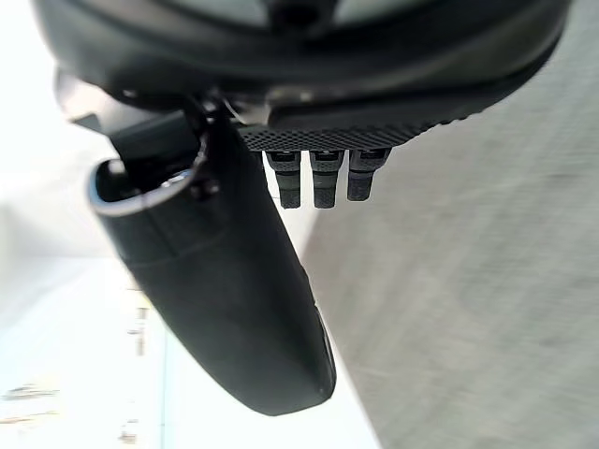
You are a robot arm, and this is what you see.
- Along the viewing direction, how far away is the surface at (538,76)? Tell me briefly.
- It's roughly 626 mm from the lens.
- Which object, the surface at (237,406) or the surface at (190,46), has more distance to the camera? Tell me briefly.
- The surface at (237,406) is more distant.
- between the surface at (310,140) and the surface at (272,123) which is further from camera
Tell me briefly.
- I think the surface at (310,140).
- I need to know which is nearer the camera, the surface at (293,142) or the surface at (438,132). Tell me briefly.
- Pretty sure it's the surface at (293,142).
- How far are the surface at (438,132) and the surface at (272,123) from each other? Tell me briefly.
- Around 899 mm, point to point.
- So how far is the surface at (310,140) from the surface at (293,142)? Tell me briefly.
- Roughly 8 mm.
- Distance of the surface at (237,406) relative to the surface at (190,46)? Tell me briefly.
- Estimated: 1065 mm.
